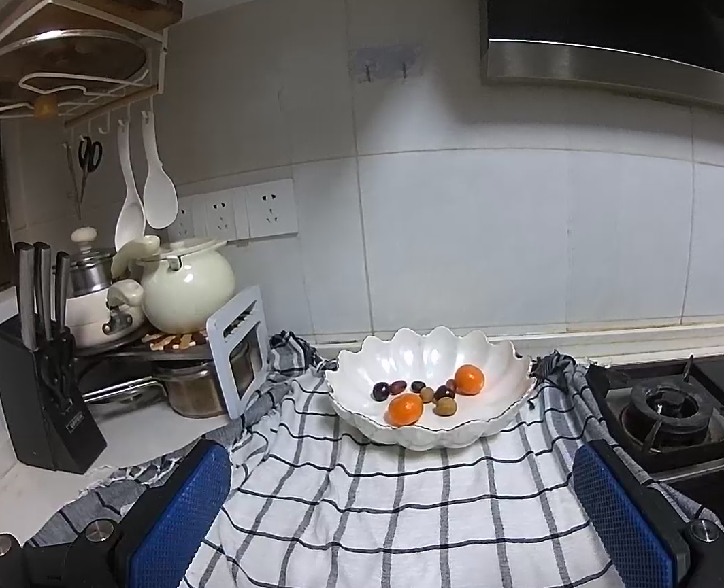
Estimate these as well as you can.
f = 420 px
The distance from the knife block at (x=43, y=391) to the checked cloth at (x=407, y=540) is 49.1 cm.
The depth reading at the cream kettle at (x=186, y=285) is 57.4 cm.
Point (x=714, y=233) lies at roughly 57.0 cm from the camera.
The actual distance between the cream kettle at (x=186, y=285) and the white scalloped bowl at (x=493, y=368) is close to 47.6 cm.
